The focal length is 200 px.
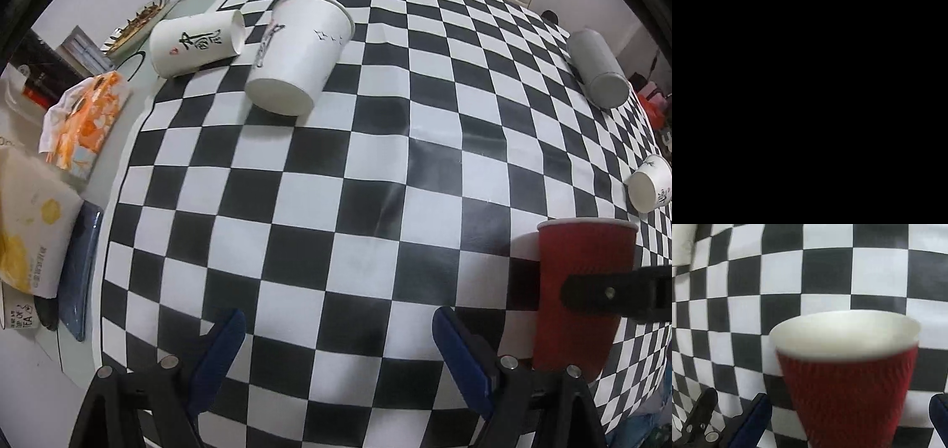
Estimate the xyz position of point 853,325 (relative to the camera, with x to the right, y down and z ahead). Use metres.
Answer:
(0.034, -0.009, 0.154)

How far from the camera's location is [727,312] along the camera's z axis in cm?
21.1

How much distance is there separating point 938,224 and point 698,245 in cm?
28.0

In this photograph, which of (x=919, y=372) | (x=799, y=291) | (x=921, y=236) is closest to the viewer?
(x=921, y=236)

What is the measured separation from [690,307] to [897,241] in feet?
0.870

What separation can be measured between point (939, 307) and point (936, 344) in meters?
0.031

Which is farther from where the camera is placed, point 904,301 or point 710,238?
point 710,238

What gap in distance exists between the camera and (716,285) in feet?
0.698

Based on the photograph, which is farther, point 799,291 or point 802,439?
point 802,439

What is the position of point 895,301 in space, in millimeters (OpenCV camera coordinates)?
(67, -28, 143)

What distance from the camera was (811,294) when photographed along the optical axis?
0.555 feet

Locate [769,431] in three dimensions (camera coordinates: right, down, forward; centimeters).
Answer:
(-5.6, 11.9, 22.5)

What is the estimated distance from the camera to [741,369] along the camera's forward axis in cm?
21.9

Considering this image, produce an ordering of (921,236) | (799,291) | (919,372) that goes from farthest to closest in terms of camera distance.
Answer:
(799,291) > (919,372) > (921,236)

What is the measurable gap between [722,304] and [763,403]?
0.145 metres

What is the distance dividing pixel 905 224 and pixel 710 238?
0.224 meters

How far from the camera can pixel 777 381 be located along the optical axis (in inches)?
7.92

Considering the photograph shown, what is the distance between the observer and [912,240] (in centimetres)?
12.8

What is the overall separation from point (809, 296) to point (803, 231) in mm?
62

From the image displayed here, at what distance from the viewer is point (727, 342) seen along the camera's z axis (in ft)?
0.720

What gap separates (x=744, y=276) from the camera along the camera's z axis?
0.194 metres

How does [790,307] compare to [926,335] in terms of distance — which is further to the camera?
[790,307]

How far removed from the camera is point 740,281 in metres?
0.197
